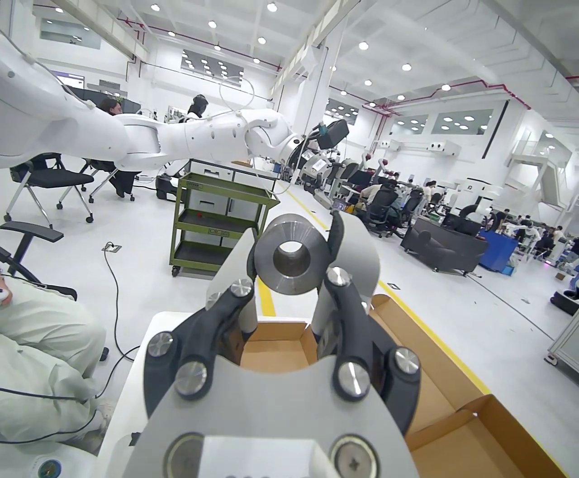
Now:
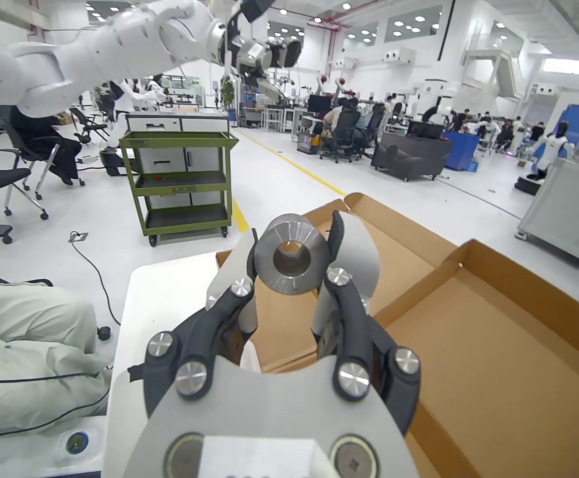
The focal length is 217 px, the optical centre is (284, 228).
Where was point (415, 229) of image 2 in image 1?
[436, 355]
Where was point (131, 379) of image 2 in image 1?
[129, 444]
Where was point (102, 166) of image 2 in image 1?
[154, 188]
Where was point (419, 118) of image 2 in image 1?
[456, 212]
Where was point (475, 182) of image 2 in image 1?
[508, 288]
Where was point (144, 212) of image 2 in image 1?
[177, 242]
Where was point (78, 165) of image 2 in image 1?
[135, 182]
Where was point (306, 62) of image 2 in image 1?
[355, 137]
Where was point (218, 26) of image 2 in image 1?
[293, 140]
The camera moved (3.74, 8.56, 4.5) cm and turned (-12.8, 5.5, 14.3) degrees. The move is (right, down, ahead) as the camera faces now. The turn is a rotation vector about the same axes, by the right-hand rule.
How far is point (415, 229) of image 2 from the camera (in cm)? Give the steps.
Same point in image 1: (436, 355)
Lens distortion: too large to triangulate
Estimated depth ≈ 50.1 cm
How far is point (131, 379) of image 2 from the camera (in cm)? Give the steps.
Same point in image 1: (129, 444)
Lens distortion: too large to triangulate
Estimated depth ≈ 29.2 cm
